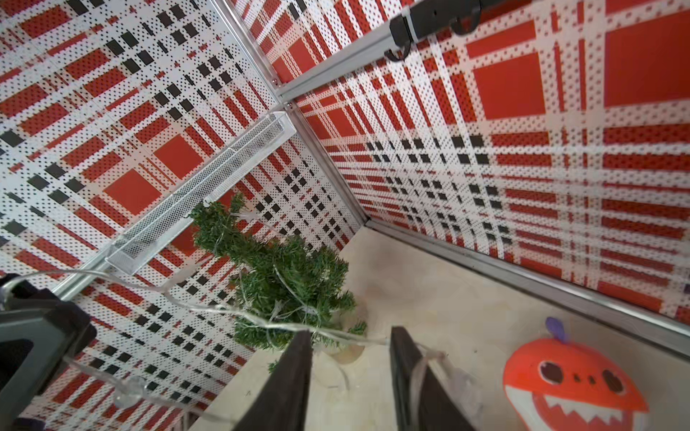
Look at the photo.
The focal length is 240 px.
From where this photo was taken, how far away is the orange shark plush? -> Approximately 26.8 centimeters.
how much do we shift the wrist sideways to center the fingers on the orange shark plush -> Roughly 24.5 centimeters right.
